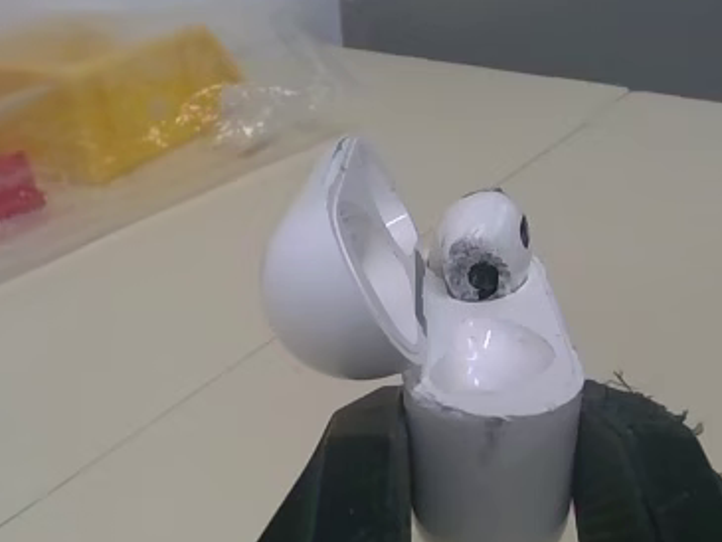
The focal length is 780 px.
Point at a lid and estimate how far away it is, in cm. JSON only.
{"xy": [337, 281], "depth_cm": 8.1}
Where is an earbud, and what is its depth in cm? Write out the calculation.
Position in the image: (481, 252)
Opposite edges: (473, 194), (490, 298)
Span in pixels = √((490 - 473)² + (298 - 194)²) = 105 px
Physical span ≈ 1.3 cm
Distance from the camera = focal length · physical span / span in pixels = 780 · 1.3 / 105 = 9.7 cm
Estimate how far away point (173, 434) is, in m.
0.297
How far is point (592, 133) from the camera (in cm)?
57.7
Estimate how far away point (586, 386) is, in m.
0.090
